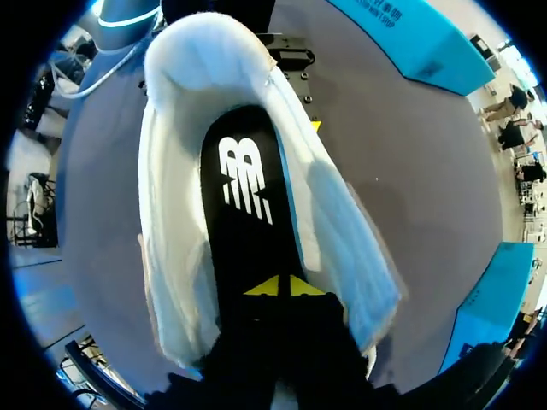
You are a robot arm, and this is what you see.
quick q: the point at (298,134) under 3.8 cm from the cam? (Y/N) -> N
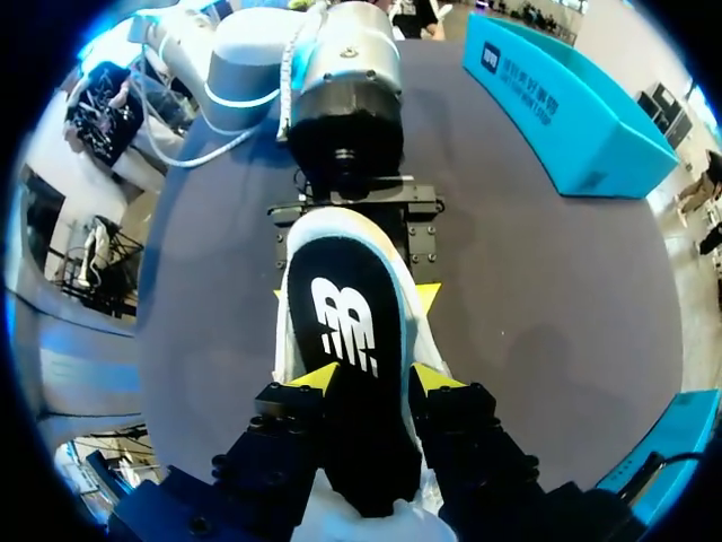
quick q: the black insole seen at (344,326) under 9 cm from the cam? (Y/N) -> N
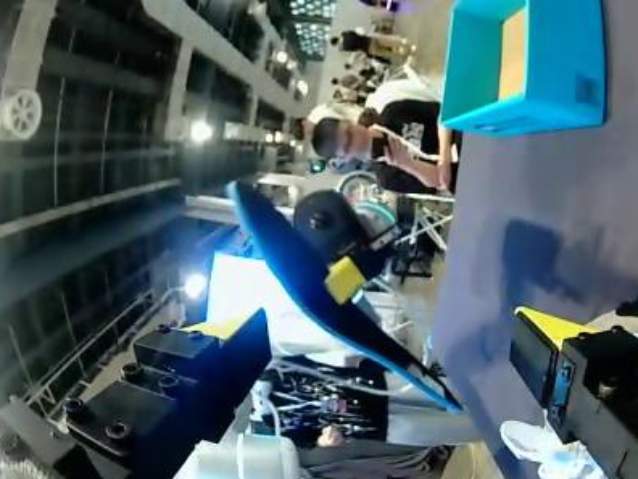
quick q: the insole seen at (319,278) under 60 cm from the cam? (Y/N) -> Y
